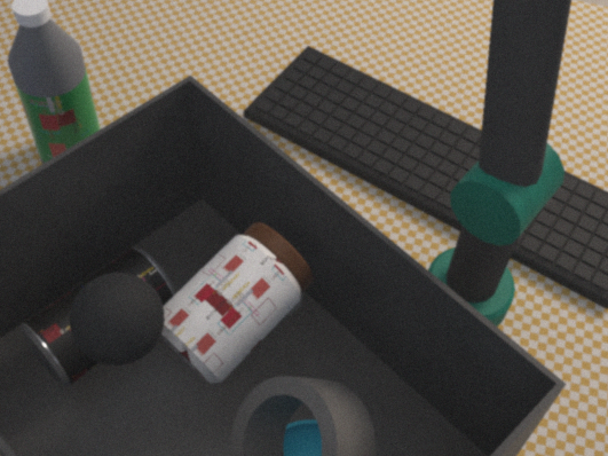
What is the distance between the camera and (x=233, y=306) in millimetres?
616

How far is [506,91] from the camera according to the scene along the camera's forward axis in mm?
556

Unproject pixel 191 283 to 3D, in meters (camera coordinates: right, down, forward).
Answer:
(-0.086, 0.043, 0.635)

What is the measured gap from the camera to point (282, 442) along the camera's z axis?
2.185ft

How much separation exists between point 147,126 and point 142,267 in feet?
0.401

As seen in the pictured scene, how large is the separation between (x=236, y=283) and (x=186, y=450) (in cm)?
17.1

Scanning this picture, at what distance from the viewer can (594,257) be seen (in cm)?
81.0

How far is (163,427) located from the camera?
2.319 feet

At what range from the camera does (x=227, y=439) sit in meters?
0.703

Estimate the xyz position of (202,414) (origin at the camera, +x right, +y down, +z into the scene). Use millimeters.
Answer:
(-88, 161, 715)

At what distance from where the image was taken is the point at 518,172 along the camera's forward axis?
0.608 meters

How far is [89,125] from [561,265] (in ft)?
1.593

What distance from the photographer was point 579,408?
0.734 m

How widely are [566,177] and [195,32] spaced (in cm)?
46.7

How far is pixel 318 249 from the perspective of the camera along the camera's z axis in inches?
28.19

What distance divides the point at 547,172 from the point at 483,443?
0.236 metres

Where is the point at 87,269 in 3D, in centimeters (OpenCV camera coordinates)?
(-20.4, 3.9, 78.3)
